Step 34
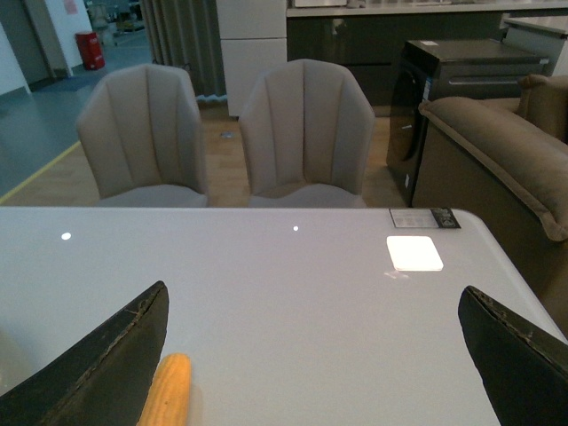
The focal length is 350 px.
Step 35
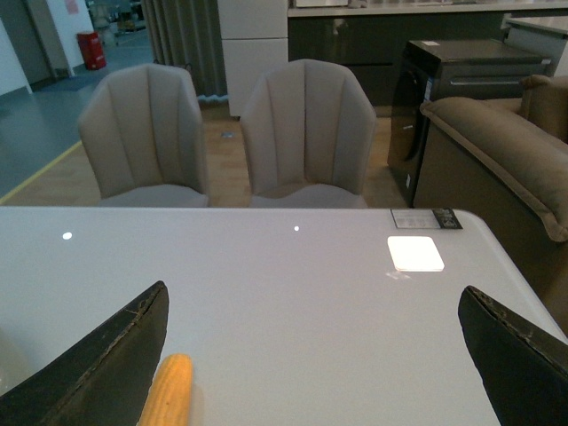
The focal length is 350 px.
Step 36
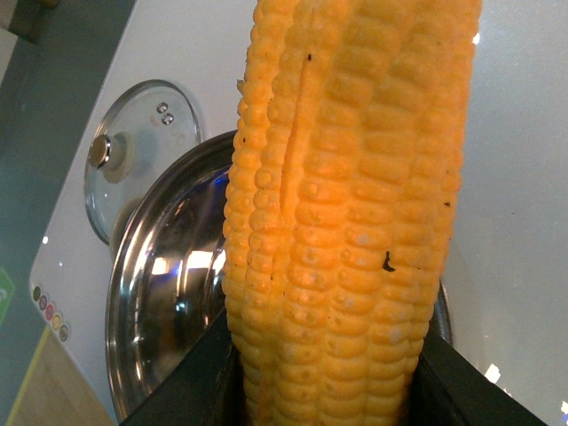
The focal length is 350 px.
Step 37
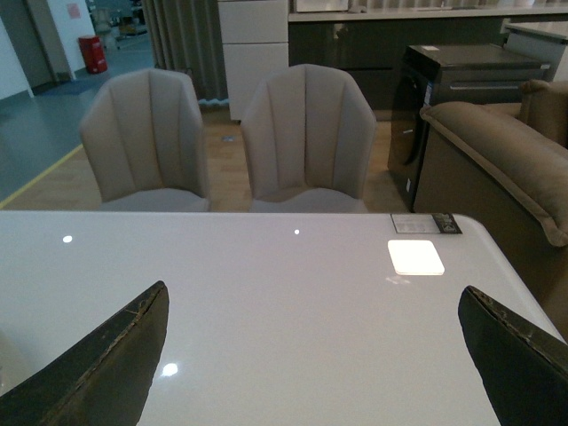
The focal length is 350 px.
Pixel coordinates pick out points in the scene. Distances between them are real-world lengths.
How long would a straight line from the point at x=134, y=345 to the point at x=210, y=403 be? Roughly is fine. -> About 42 cm apart.
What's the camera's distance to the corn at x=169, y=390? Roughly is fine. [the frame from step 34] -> Maybe 40 cm.
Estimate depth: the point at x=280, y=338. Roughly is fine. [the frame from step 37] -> I'd say 53 cm.
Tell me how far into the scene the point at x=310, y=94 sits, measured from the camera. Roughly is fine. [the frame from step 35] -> Roughly 115 cm.
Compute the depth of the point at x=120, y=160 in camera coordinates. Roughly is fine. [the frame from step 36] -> Roughly 42 cm.
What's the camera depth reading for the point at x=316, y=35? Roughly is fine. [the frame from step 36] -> It's 6 cm away.
